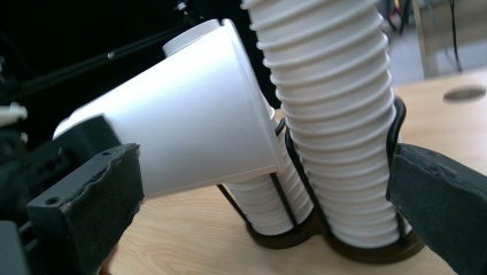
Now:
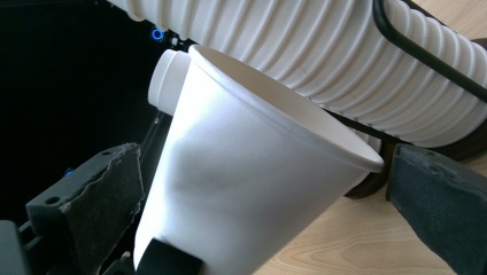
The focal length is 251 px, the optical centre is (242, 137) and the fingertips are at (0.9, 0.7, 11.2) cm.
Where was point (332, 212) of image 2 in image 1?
[231, 245]
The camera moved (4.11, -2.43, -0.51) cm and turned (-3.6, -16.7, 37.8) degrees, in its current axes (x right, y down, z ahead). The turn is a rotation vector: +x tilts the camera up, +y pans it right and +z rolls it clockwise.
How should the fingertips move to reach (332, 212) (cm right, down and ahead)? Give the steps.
Match in image 1: (231, 245)
Lens distortion: small
With the camera's turn undone = (231, 245) rotated by (3.6, 16.7, -37.8) degrees = (367, 194)
Disparity in x = 367 - 332 = 35 px
Pixels from centre = 367 - 242 = 125 px
Depth = (focal length * move right - pixels from centre * move ahead) / disparity = (251 * 4.11 - 125 * (-0.51)) / 35 = (1031.61 - (-63.75)) / 35 = 1095.36 / 35 = 31.3 cm
Right of the camera = (x - centre x) * depth / focal length = (332 - 242) * 31.3 / 251 = 11.2 cm
Down from the camera = (y - centre y) * depth / focal length = (212 - 137) * 31.3 / 251 = 9.4 cm
From the fingertips = (right, down, depth) - fingertips = (11.2, 9.4, 31.3) - (0.9, 0.7, 11.2) = (10.3, 8.7, 20.1) cm
Would closing now pinch that exact spot? no
